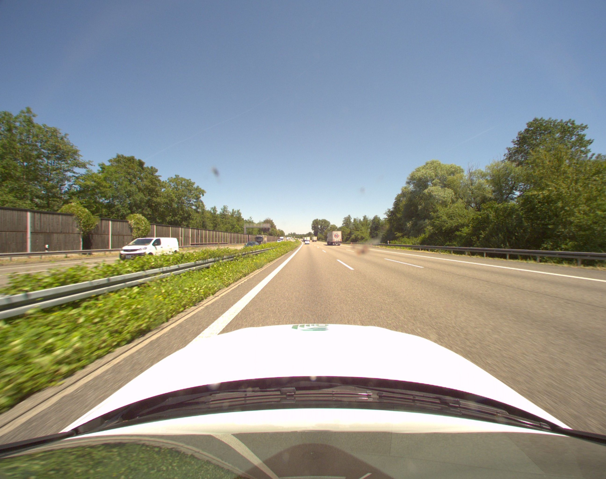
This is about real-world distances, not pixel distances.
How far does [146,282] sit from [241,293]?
248 cm

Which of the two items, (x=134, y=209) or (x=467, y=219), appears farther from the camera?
(x=134, y=209)

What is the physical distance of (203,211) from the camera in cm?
6141

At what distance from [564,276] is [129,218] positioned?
134ft

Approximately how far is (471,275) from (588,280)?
124 inches

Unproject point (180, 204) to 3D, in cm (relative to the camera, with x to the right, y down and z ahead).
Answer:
(-2537, -671, 4524)

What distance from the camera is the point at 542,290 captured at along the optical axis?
626 cm

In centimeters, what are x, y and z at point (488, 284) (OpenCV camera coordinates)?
(583, 148, 728)

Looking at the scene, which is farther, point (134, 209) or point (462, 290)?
point (134, 209)

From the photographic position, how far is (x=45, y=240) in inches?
814

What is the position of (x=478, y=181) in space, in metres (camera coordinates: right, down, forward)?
(32.15, -10.56, 42.60)

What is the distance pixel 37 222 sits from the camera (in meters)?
20.2

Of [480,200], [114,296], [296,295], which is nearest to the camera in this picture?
[114,296]

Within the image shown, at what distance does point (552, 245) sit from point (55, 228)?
40.8m

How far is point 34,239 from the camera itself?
65.6 ft

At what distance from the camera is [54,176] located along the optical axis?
24358 millimetres

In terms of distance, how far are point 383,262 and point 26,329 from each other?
1437cm

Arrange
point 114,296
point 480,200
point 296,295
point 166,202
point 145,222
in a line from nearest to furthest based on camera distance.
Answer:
point 114,296, point 296,295, point 145,222, point 166,202, point 480,200

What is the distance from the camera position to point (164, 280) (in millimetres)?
6577

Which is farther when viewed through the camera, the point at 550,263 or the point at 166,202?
the point at 166,202

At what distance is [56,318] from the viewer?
10.9 ft

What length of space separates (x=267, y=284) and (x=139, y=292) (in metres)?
3.70

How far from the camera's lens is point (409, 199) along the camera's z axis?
176 feet
